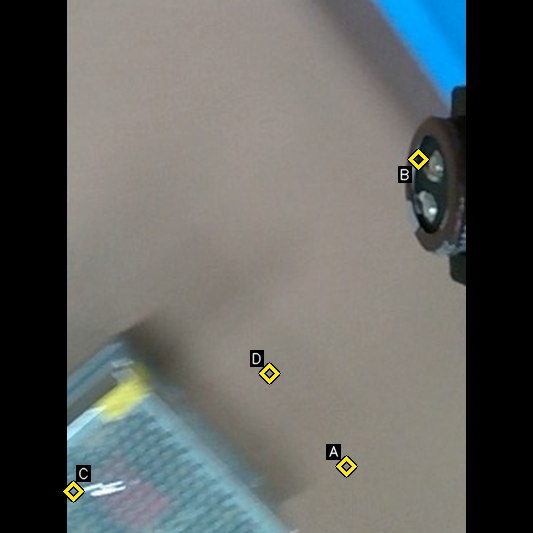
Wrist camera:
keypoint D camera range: 36.2 cm.
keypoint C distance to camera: 31.7 cm.
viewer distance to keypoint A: 38.9 cm.
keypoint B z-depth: 15.2 cm.
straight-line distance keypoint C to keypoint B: 23.5 cm.
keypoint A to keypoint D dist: 7.1 cm.
